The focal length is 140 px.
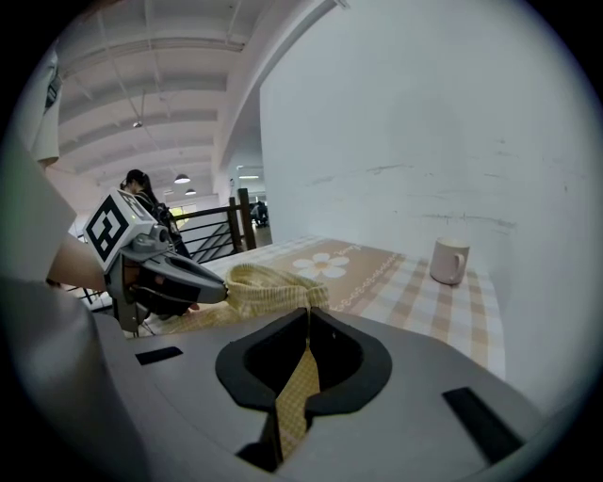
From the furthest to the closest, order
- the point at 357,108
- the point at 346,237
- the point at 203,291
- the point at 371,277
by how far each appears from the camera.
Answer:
the point at 346,237, the point at 357,108, the point at 371,277, the point at 203,291

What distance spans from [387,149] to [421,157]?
0.095 meters

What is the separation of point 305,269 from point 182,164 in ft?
19.198

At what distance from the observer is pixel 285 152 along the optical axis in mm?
684

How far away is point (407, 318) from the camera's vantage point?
6.93 inches

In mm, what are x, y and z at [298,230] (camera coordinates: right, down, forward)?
(-47, -43, 785)

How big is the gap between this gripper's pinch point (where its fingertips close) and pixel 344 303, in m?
0.165

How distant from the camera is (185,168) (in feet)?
12.043

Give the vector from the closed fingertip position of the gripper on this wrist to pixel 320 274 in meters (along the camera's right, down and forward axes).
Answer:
(0.042, 0.038, 0.242)

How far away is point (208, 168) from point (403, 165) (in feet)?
19.206

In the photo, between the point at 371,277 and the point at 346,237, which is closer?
the point at 371,277

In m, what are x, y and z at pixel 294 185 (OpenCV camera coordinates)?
(-0.063, -0.267, 0.704)

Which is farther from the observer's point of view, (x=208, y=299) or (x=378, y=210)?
(x=378, y=210)

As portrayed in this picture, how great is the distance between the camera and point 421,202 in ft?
0.974

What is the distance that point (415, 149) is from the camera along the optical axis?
268 mm

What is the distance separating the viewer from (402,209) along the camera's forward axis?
13.44 inches

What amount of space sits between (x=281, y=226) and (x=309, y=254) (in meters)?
0.519

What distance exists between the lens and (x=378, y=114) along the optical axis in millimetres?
300

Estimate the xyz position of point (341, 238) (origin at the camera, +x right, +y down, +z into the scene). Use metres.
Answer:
(0.137, 0.003, 0.551)

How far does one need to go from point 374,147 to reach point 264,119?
32.79 inches

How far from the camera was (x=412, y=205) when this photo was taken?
0.318 m

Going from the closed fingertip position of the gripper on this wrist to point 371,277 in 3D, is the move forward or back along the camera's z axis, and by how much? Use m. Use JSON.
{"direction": "forward", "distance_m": 0.194}

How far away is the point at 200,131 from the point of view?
3036mm

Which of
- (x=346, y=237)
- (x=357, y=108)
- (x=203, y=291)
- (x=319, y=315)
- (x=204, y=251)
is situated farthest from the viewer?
(x=204, y=251)

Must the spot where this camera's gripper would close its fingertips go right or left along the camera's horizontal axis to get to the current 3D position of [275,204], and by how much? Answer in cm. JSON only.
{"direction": "left", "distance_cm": 20.1}

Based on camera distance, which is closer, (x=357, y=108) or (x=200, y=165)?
(x=357, y=108)

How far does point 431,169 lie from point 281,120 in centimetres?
75.1
